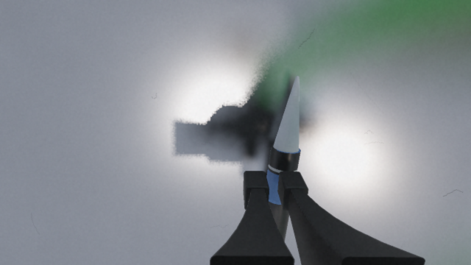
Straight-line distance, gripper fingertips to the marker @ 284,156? 0.6 in
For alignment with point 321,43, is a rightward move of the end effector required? yes
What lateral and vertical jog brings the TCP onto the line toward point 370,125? right 2.2 in; up 0.8 in
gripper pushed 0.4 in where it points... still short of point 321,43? yes
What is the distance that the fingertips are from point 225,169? 1.3 in
